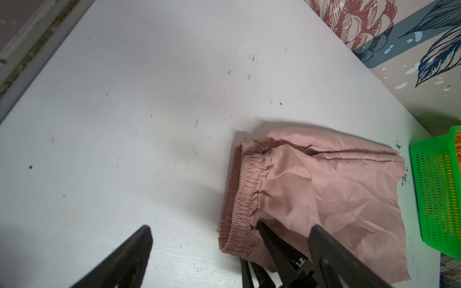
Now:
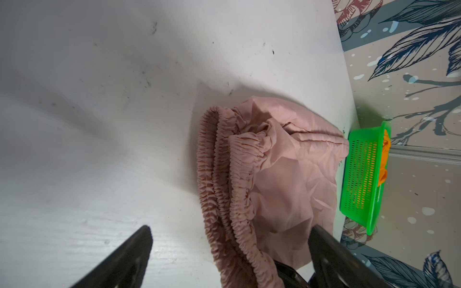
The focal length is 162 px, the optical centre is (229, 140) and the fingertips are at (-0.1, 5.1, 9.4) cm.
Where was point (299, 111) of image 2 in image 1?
[318, 135]
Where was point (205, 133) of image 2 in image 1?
[234, 163]
